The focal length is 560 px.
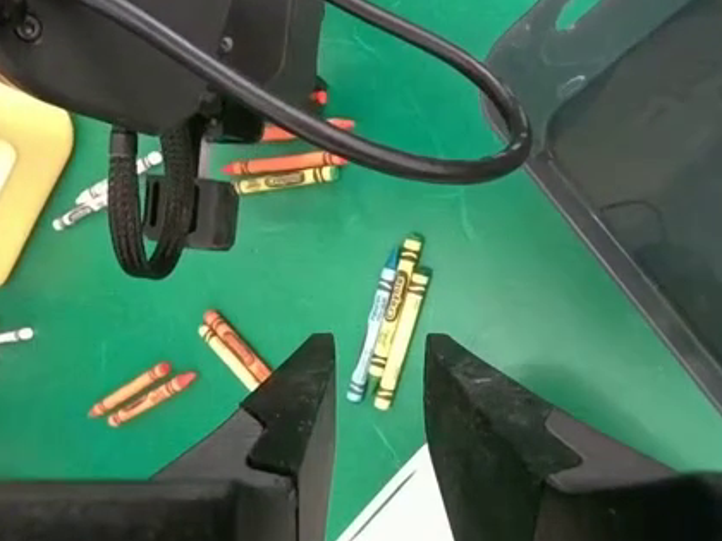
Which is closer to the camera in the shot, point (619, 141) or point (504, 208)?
point (619, 141)

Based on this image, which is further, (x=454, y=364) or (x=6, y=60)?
(x=6, y=60)

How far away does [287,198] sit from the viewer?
1.124 feet

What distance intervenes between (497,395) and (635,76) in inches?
9.07

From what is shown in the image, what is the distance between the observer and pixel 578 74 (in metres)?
0.253

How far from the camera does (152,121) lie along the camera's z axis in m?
0.154

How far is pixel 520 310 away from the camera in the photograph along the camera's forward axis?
0.917 feet

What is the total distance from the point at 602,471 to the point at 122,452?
0.416 meters

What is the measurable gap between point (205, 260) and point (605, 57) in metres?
0.261

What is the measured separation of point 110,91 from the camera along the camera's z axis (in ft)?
0.464

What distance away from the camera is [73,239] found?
17.11 inches

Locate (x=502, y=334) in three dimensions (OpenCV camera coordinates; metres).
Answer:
(0.071, 0.032, 0.283)

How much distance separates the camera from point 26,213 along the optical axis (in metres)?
0.432

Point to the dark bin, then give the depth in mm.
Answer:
(685,224), 247 mm

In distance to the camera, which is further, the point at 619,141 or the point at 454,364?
the point at 619,141

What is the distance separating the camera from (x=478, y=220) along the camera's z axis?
290 mm

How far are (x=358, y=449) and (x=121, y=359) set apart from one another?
20.1 cm

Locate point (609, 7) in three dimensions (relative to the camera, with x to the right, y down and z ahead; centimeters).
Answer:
(9.6, -10.2, 21.9)
